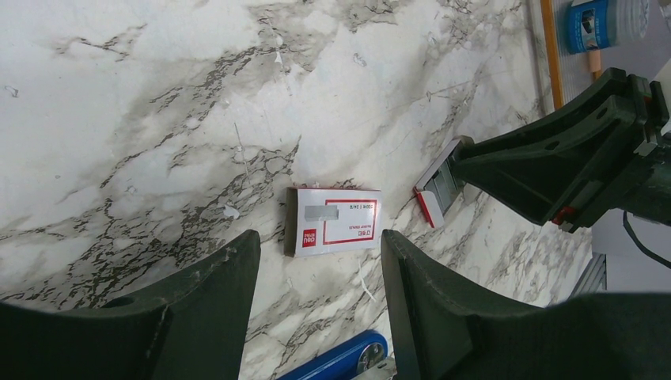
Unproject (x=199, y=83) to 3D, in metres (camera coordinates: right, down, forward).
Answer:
(-0.065, -0.052, 0.159)

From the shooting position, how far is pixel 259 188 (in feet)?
0.604

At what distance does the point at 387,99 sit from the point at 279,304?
15.5cm

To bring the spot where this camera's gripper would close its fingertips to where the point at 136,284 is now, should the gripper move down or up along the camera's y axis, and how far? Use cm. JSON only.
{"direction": "down", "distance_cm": 2.1}

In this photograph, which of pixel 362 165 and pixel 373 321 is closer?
pixel 362 165

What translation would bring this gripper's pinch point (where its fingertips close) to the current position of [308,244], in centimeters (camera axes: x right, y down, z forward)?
(-1.0, 1.0, 4.6)

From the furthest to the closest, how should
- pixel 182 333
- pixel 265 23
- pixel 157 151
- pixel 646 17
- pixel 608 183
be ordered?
1. pixel 646 17
2. pixel 608 183
3. pixel 265 23
4. pixel 157 151
5. pixel 182 333

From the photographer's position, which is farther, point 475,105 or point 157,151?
point 475,105

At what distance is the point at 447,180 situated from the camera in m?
0.288

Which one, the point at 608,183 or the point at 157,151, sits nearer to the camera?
the point at 157,151

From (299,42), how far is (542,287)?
49.2cm

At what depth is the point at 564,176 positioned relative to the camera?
235 mm

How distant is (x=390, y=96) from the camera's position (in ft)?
0.807

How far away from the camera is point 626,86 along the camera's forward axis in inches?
8.56

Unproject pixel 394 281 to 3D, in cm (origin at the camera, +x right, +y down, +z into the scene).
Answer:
(1.9, 3.0, 11.8)

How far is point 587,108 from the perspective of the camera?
0.233 metres

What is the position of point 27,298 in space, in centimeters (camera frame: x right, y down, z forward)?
(-11.5, 3.8, 12.5)

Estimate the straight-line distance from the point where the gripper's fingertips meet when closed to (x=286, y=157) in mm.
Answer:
63

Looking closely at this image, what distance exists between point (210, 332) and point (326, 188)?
13.3 cm

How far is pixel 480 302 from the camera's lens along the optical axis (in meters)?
0.071

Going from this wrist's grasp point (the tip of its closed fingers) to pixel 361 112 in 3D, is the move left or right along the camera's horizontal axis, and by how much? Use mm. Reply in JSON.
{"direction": "right", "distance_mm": 22}

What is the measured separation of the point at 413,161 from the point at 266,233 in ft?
0.444

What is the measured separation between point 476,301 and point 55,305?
152 millimetres

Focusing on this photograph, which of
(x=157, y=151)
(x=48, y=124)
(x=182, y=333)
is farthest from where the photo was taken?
(x=157, y=151)

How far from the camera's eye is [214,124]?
16.5 cm

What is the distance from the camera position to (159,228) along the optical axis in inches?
6.02

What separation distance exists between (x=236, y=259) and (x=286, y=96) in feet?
0.360
